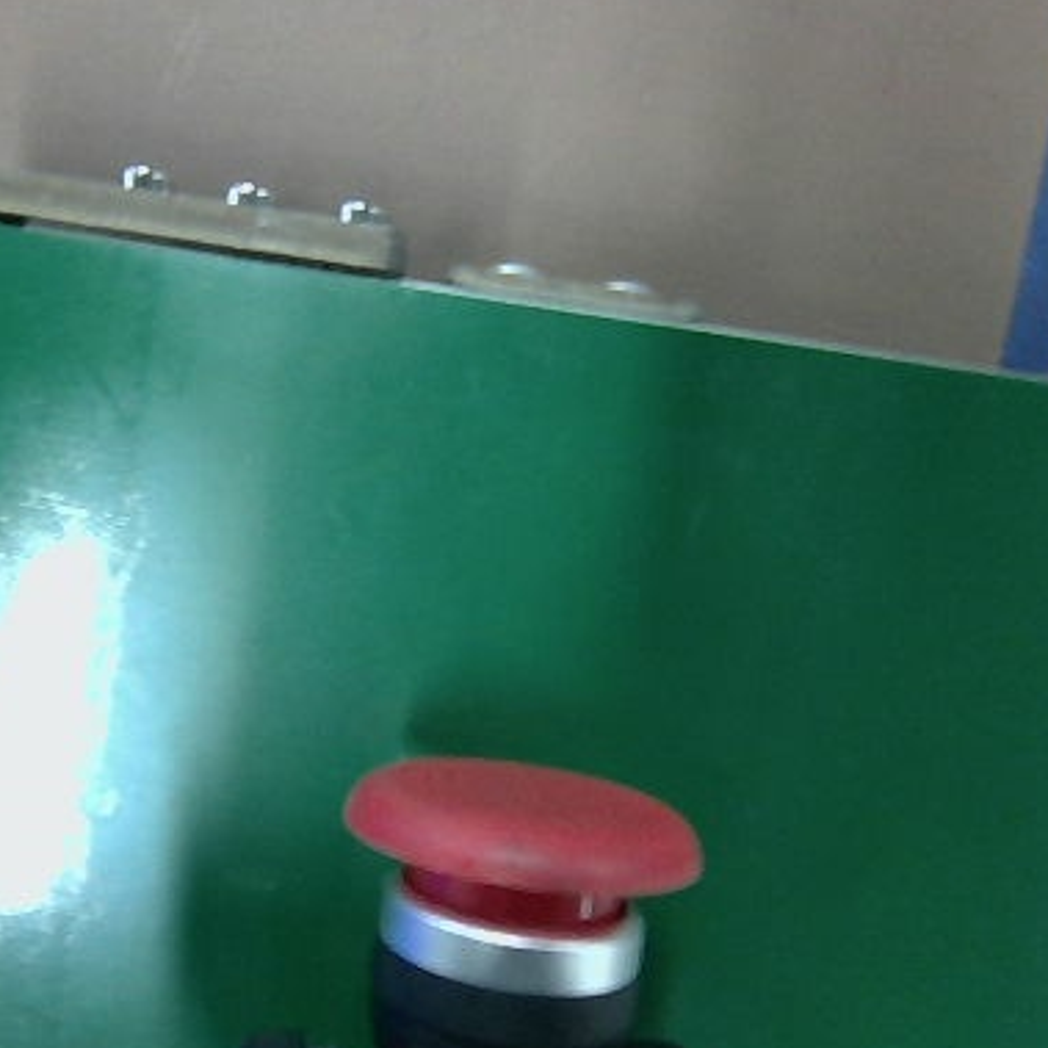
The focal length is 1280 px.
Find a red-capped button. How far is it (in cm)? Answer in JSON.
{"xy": [524, 847], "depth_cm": 14.1}
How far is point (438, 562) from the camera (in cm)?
16.5
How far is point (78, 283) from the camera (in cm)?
16.1
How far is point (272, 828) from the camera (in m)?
0.17
